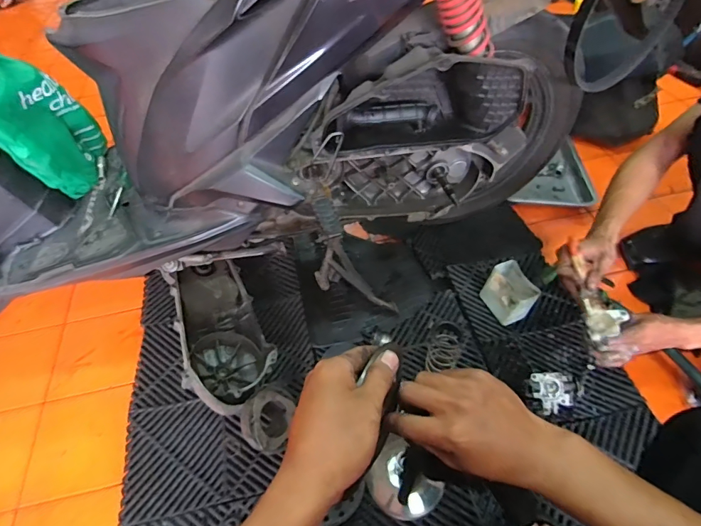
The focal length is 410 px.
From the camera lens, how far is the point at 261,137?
0.590m

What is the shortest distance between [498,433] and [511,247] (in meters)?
0.802

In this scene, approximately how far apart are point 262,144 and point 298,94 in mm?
93

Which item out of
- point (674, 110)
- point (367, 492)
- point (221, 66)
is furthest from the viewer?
point (674, 110)

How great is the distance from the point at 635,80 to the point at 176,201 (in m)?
1.234

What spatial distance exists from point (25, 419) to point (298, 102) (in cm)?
86.3

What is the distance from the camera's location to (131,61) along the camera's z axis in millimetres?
537

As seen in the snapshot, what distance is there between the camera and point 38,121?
2.341 feet

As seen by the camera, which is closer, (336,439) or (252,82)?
(336,439)

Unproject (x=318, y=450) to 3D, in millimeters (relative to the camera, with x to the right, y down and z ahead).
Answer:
(-21, 123, 270)

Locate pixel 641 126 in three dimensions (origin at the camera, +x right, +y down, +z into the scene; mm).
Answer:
(881, -417, 1268)

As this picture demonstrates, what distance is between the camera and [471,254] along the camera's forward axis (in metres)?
1.070

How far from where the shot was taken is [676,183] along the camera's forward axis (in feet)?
3.824

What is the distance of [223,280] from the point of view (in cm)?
96.4

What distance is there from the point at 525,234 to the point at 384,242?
37.1 centimetres

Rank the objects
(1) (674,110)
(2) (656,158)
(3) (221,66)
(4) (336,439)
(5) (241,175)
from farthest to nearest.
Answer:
1. (1) (674,110)
2. (2) (656,158)
3. (5) (241,175)
4. (3) (221,66)
5. (4) (336,439)

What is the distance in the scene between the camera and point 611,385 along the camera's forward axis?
85.0 cm

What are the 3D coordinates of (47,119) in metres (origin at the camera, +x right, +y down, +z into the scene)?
(-0.571, -0.271, 0.733)

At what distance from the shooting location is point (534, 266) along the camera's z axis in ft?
3.354

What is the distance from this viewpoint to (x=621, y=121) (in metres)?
1.224

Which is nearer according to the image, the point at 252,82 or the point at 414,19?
the point at 252,82

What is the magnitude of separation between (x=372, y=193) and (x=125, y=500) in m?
0.759

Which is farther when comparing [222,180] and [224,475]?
[224,475]
